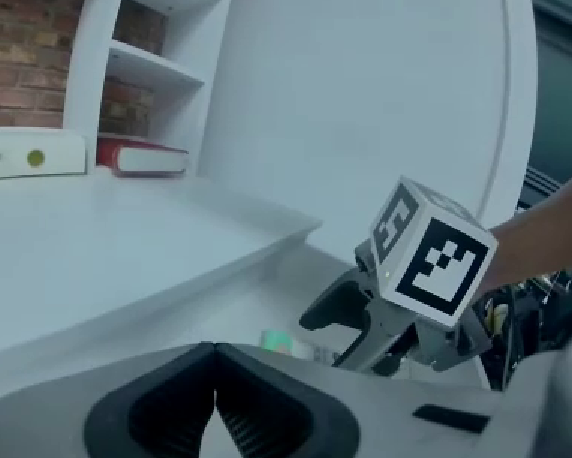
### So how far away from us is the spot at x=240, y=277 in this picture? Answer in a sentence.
That's 31.3 centimetres.

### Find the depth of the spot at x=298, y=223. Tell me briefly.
Looks like 38.8 centimetres.

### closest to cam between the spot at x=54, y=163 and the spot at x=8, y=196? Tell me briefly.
The spot at x=8, y=196, I think.

